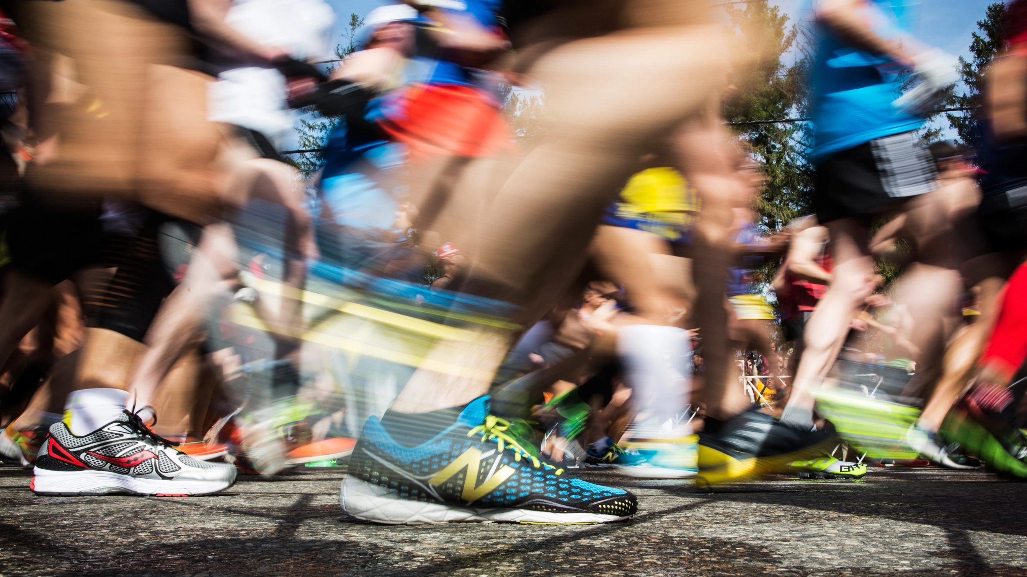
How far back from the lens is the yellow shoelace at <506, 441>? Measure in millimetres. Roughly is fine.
Approximately 1176 millimetres.
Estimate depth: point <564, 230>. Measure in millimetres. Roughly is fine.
It's roughly 913 millimetres from the lens.
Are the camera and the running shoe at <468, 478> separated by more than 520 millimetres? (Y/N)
Y
